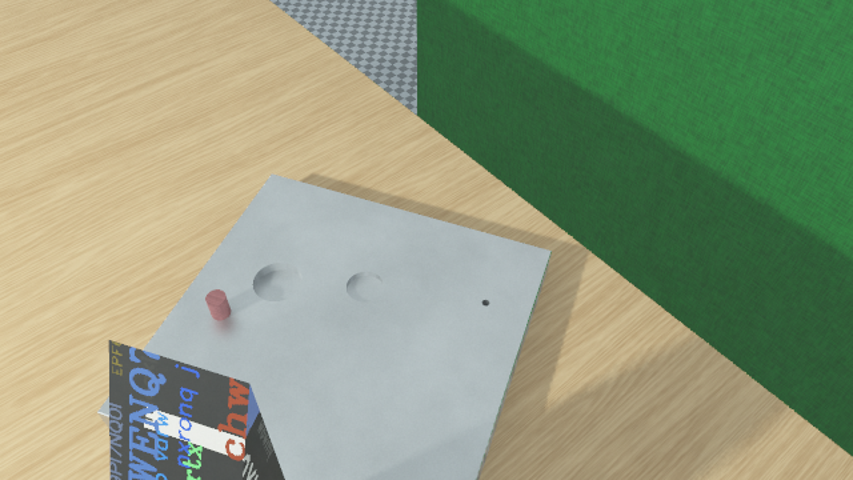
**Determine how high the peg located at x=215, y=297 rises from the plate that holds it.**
About 1.4 centimetres.

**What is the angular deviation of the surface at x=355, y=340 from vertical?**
About 90°.

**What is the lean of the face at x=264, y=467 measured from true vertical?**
About 0°.

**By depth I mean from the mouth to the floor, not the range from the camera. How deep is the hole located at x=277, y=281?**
About 0.7 centimetres.

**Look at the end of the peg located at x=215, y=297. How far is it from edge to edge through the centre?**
About 1.1 centimetres.

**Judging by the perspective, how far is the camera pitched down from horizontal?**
About 49°.

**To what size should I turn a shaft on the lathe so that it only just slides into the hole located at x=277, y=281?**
About 2.9 centimetres.

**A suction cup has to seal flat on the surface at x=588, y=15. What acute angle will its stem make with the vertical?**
About 90°.

